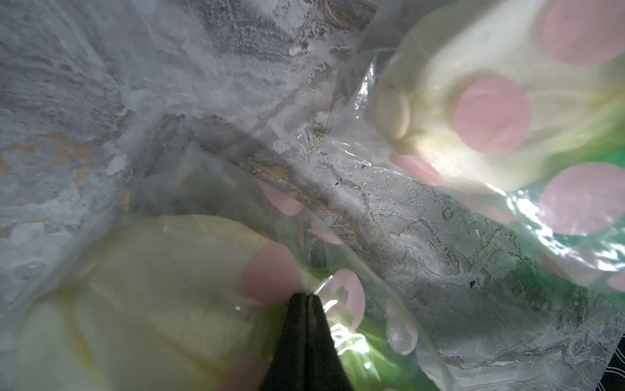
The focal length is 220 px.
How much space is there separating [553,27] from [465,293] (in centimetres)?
23.9

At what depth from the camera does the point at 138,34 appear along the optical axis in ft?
0.329

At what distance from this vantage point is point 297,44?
124 millimetres

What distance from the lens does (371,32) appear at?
13.7 centimetres

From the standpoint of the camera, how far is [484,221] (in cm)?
21.6

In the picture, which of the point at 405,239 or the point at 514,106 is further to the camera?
the point at 405,239

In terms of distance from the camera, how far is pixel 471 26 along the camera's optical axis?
7.7cm

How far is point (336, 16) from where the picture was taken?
0.420ft

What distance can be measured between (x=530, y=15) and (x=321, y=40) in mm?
90

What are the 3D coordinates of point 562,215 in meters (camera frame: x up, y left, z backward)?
(-0.011, -0.099, -0.085)

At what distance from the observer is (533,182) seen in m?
0.087

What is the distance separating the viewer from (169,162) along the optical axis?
114 mm

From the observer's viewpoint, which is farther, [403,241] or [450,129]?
[403,241]

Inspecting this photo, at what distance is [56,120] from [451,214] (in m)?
0.267

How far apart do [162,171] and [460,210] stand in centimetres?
23.4

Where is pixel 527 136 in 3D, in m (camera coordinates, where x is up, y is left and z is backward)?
(0.017, -0.082, -0.082)

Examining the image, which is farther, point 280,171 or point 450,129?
point 280,171
